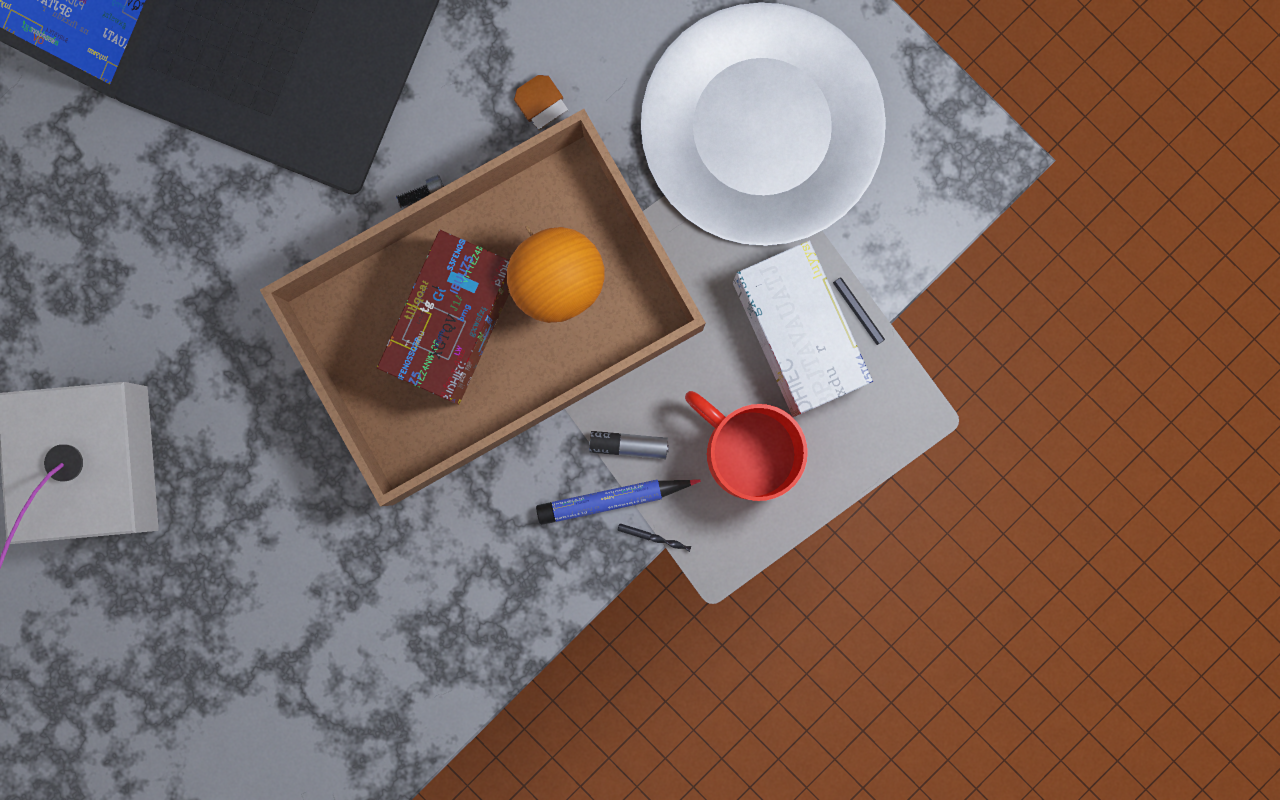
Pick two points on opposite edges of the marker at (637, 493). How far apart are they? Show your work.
Real size ≈ 13.9 cm
Endpoints: (537, 515), (700, 480)
Size in pixels = √((700 − 537)² + (515 − 480)²) = 167 px
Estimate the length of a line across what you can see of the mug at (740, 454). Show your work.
Real size ≈ 7.7 cm
Endpoints: (733, 495), (750, 405)
Size in pixels = √((750 − 733)² + (495 − 405)²) = 92 px
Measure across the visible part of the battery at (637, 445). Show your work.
Real size ≈ 6.5 cm
Endpoints: (590, 441), (668, 448)
Size in pixels = √((668 − 590)² + (448 − 441)²) = 78 px
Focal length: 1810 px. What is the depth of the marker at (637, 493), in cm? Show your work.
Distance from the camera = focal length × real size / size in pixels = 1810 × 13.9 / 167 = 150.7 cm
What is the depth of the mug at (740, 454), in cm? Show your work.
Distance from the camera = focal length × real size / size in pixels = 1810 × 7.7 / 92 = 151.5 cm
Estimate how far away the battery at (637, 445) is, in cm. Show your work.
Distance from the camera = focal length × real size / size in pixels = 1810 × 6.5 / 78 = 150.8 cm
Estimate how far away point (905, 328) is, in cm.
247.9
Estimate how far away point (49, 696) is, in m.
1.521
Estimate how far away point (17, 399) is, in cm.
145.9
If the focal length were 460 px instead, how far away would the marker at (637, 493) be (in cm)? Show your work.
Distance from the camera = focal length × real size / size in pixels = 460 × 13.9 / 167 = 38.3 cm
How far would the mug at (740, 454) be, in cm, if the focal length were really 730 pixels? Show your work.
Distance from the camera = focal length × real size / size in pixels = 730 × 7.7 / 92 = 61.1 cm
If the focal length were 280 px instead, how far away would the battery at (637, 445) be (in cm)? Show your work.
Distance from the camera = focal length × real size / size in pixels = 280 × 6.5 / 78 = 23.3 cm
